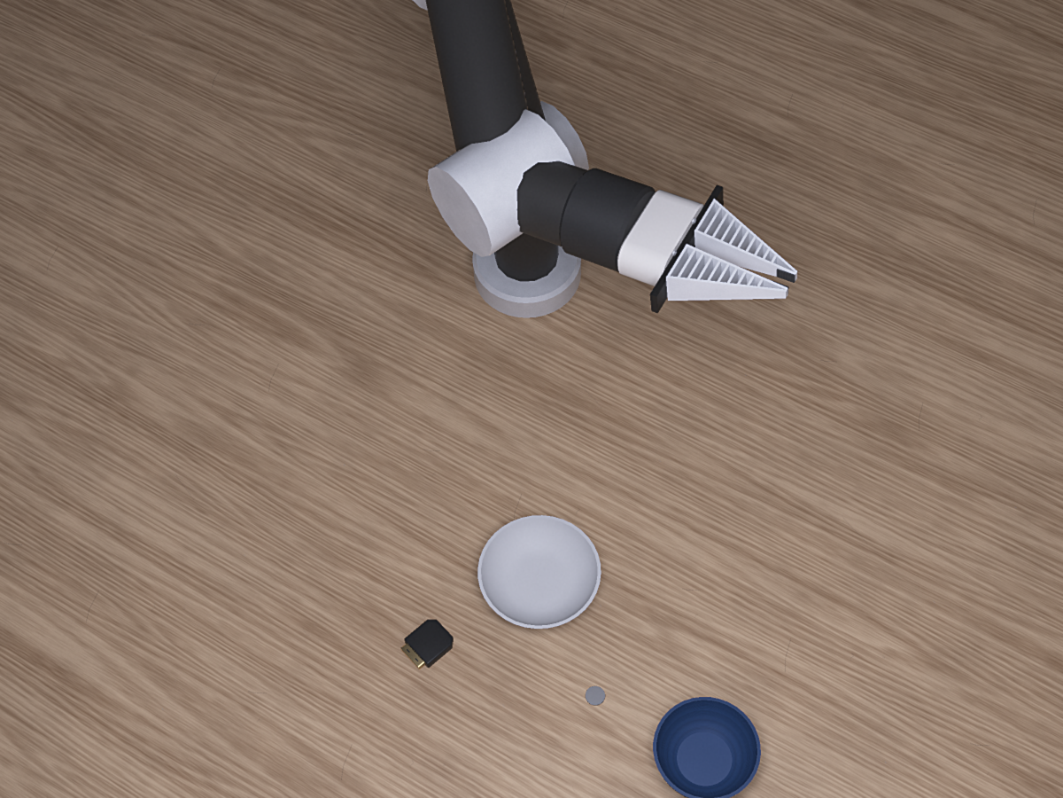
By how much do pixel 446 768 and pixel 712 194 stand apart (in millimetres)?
550

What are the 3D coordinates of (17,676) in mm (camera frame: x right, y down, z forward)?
(-467, 252, 1467)

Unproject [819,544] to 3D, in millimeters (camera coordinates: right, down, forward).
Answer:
(270, 137, 1514)

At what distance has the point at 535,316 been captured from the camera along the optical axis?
5.391 feet

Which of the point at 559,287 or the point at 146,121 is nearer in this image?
the point at 559,287

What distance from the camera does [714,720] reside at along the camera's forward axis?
141.9 centimetres

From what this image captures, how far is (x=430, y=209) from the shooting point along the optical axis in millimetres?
1719

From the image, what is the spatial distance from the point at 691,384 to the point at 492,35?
447 mm

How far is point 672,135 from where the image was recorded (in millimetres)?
1762

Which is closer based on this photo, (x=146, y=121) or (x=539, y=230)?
(x=539, y=230)

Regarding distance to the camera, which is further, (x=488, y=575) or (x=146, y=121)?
(x=146, y=121)

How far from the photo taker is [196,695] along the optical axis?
4.770 feet

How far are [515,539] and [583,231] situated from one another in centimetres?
36.9

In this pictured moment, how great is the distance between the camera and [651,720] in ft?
4.700

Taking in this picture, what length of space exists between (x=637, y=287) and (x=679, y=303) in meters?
0.047

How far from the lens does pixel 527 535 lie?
151.2 cm

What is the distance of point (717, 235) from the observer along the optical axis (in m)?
1.251

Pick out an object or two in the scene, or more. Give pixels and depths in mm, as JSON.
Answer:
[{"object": "plug", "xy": [427, 644], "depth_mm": 1462}]
